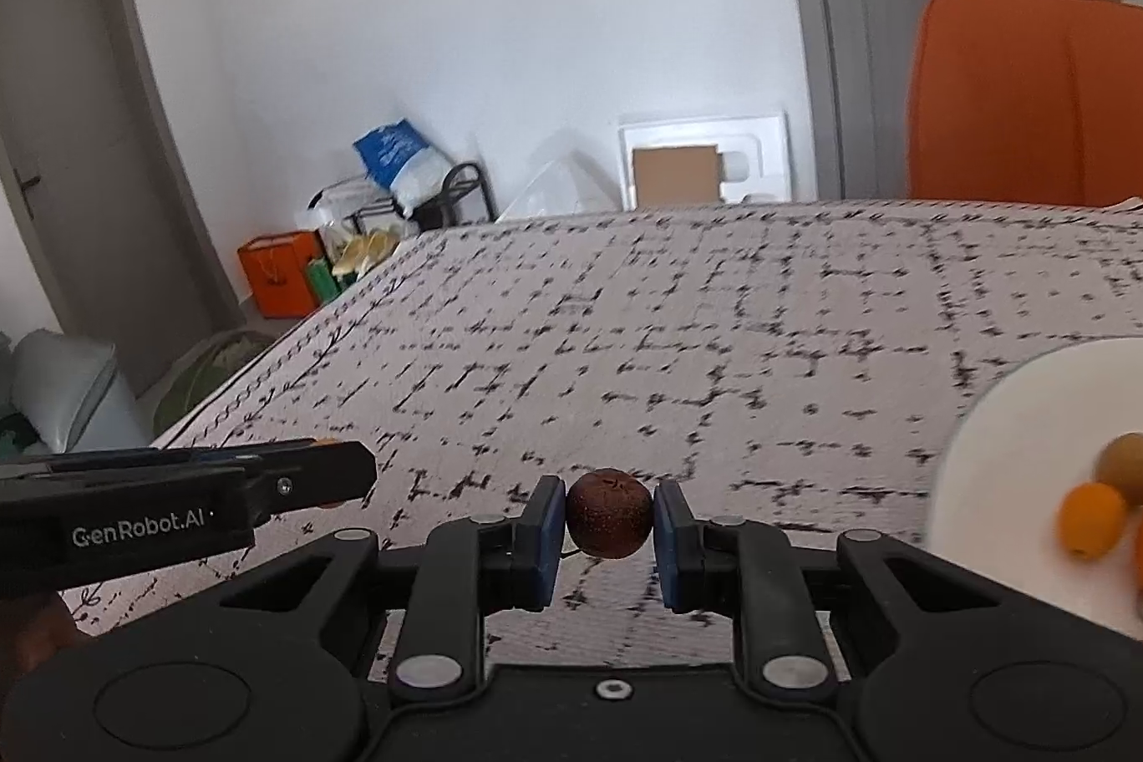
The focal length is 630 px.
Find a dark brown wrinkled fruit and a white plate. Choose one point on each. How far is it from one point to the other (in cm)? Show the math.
Dark brown wrinkled fruit: at (609, 511), depth ≈ 12.3 cm
White plate: at (1038, 393), depth ≈ 18.2 cm
Gap across the image ≈ 15.1 cm
Depth gap = 18.2 - 12.3 = 5.9 cm
Distance = √(gap across the image² + depth gap²) = √(15.1² + 5.9²) = 16.2 cm
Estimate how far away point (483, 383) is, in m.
0.313
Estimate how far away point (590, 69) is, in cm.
164.7
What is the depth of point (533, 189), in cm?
168.1
